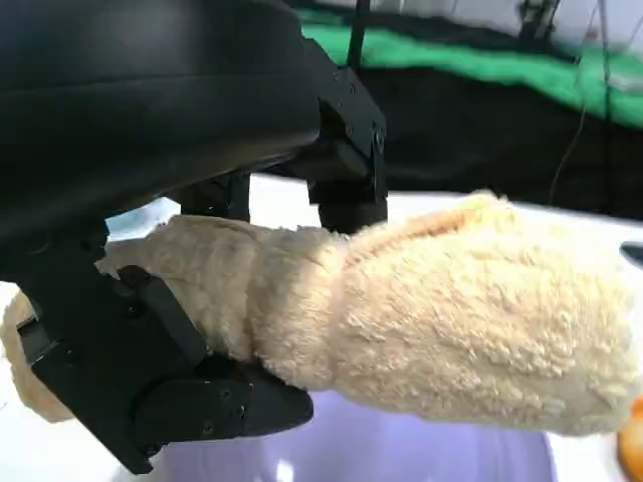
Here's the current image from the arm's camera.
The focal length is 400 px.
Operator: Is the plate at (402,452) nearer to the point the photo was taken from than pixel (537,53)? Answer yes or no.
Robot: yes
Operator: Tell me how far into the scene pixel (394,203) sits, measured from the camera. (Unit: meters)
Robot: 0.457 m
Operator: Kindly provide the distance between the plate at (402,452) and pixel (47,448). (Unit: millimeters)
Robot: 181 mm
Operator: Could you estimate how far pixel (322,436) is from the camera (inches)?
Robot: 8.3 in
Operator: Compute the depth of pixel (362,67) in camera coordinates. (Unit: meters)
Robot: 0.736 m
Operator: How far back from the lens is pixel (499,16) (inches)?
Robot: 56.1 in
